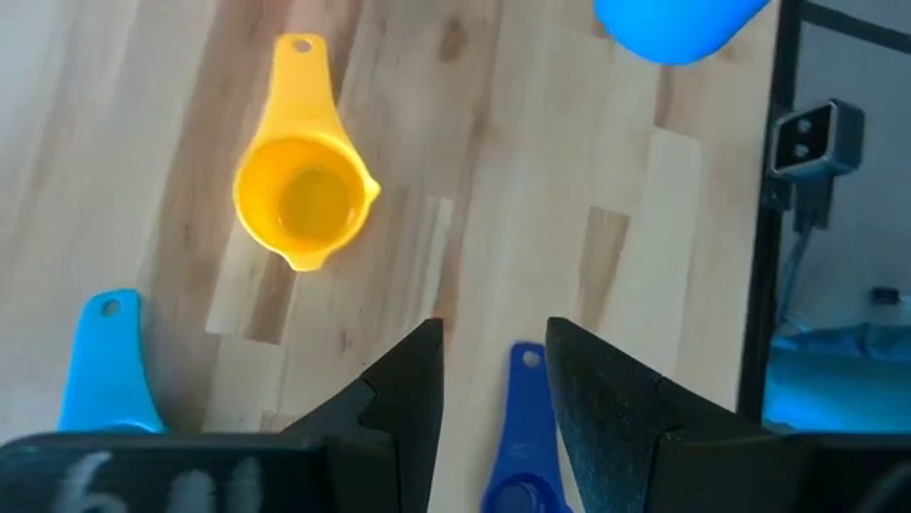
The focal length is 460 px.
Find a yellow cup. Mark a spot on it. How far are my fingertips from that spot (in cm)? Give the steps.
Where the fingertips would meet: pixel (501, 341), depth ≈ 11.0 cm
Yellow cup: pixel (305, 185), depth ≈ 28.9 cm
Ahead = object depth − fingertip depth = 28.9 − 11.0 = 17.9 cm
Right of the fingertips ≈ -10.6 cm
Down from the fingertips ≈ -6.6 cm
Total distance = √(ahead² + right² + down²) = √(17.9² + (-10.6)² + (-6.6)²) = 21.8 cm
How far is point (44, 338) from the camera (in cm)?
25.9
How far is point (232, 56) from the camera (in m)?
0.292
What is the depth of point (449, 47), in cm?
31.8
